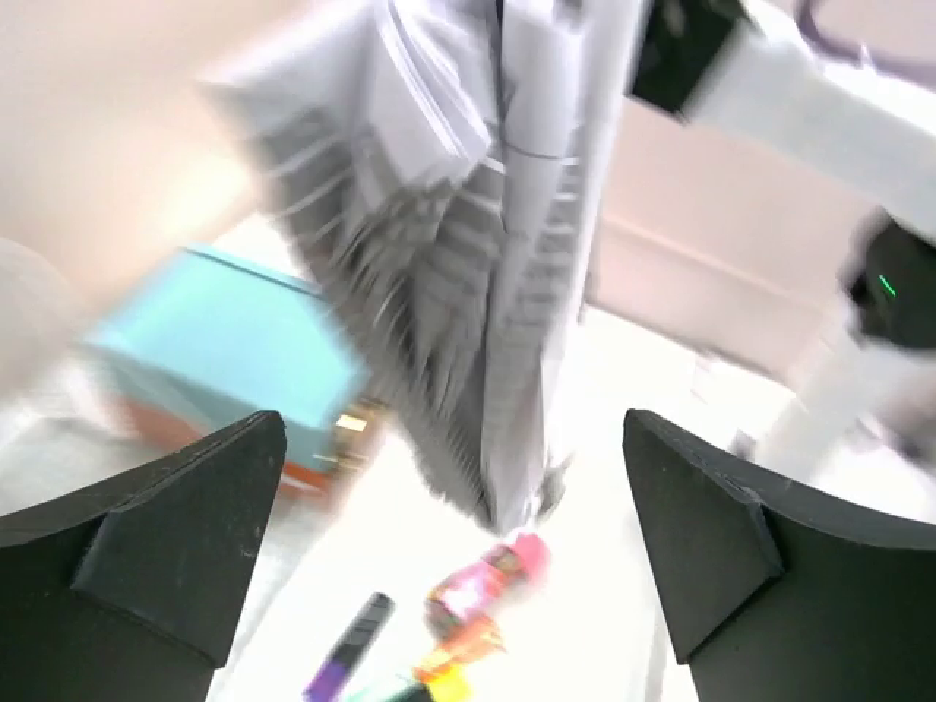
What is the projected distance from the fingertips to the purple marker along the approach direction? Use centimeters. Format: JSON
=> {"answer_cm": 1.7}
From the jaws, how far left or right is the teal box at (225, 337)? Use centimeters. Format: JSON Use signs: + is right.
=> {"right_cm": -22.4}
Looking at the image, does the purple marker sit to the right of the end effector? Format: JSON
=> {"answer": false}
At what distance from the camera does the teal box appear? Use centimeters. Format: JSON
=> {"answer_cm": 53.6}
